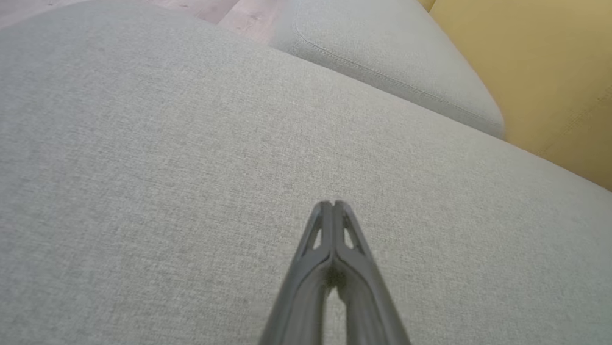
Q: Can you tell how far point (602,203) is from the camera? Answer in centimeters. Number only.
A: 42.0
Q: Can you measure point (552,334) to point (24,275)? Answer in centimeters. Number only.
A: 33.5
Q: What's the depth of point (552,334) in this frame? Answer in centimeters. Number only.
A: 20.3
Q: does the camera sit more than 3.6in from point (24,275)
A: Yes.
